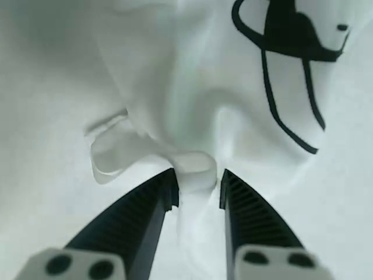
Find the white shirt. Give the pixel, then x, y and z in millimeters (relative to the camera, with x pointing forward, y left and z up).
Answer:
(174, 87), at (139, 9, 28)

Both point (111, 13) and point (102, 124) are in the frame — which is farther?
point (102, 124)

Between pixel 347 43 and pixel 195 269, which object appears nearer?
pixel 347 43

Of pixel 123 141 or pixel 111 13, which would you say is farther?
pixel 123 141

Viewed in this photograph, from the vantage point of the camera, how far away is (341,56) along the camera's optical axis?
13.5cm

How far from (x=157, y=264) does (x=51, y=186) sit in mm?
97

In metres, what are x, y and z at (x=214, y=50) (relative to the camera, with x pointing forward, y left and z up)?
(0.133, -0.011, 0.045)

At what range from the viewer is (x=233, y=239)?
3.42 inches

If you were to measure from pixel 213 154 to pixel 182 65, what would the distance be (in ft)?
0.173

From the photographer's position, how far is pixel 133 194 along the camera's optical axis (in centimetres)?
11.1

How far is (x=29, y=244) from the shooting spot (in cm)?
19.9

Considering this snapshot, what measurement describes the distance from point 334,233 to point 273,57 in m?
0.135

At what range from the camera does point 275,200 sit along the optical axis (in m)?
0.175

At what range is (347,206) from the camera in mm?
176

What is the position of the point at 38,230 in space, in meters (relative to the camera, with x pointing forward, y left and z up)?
(0.193, 0.113, -0.066)

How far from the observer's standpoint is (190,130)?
0.487 feet

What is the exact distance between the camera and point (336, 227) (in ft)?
0.604

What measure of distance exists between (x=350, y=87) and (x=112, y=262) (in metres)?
0.142
